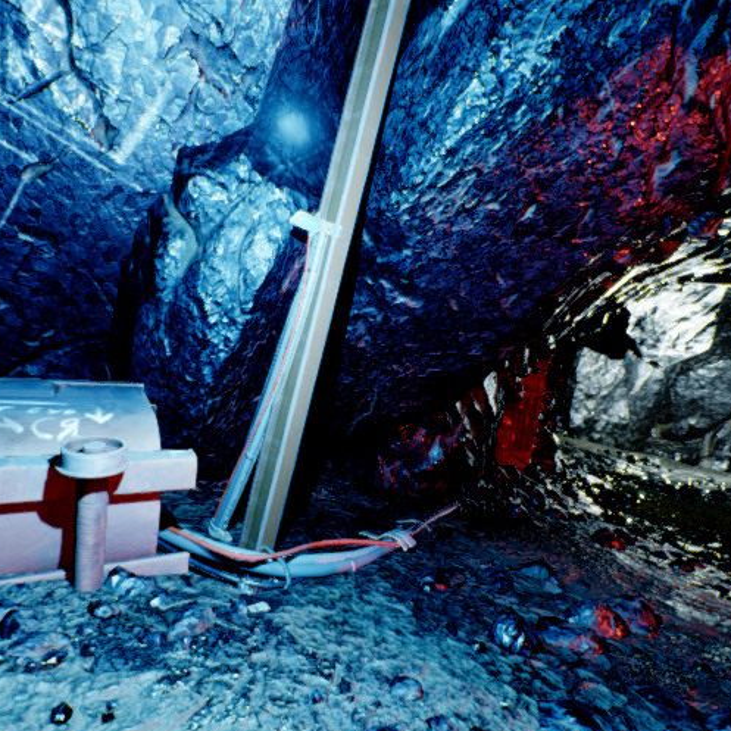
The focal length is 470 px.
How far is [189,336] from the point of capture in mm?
3090

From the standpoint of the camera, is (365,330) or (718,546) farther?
(718,546)

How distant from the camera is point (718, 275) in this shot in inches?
291

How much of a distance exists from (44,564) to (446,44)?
3257 mm

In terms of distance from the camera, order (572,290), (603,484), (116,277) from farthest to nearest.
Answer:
(603,484)
(572,290)
(116,277)

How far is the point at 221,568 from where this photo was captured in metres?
2.55

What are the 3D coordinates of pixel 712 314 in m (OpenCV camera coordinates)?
(7.77, -1.14, 10.80)

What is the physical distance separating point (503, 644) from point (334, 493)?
7.64 ft

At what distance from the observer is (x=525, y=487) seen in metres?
6.05

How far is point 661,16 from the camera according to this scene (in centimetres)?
223

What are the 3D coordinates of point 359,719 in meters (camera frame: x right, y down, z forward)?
(-0.02, 1.25, 1.63)

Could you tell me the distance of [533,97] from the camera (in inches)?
95.4

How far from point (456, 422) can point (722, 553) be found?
3.69 metres

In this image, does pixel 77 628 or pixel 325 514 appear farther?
pixel 325 514

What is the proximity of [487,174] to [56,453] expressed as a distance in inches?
105

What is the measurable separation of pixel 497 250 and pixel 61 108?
8.80 feet

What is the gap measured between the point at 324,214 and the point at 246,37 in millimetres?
1060

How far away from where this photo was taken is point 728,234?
4818mm

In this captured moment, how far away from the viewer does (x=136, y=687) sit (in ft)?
5.23

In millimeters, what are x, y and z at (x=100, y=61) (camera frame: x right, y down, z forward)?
(-1413, -1620, 2510)

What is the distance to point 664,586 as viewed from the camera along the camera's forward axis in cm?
365

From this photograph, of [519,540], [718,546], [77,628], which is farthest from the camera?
[718,546]

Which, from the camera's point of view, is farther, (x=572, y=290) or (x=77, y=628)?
(x=572, y=290)
